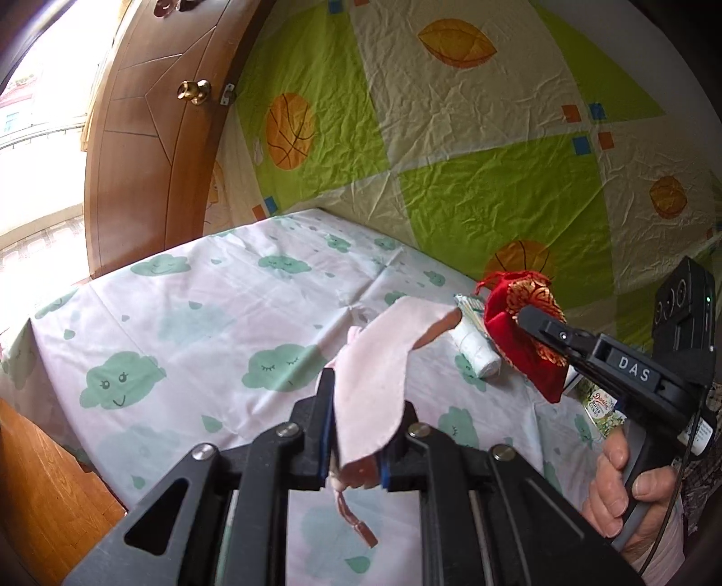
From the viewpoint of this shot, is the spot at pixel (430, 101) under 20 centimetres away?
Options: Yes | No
No
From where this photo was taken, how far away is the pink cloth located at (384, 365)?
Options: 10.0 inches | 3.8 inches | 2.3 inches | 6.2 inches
3.8 inches
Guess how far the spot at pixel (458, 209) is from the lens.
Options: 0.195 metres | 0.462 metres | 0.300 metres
0.462 metres
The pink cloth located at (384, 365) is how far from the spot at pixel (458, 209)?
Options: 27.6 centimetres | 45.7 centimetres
45.7 centimetres
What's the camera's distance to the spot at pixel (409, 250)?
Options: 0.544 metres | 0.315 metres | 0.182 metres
0.544 metres
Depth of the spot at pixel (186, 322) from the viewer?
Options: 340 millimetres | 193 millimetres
193 millimetres
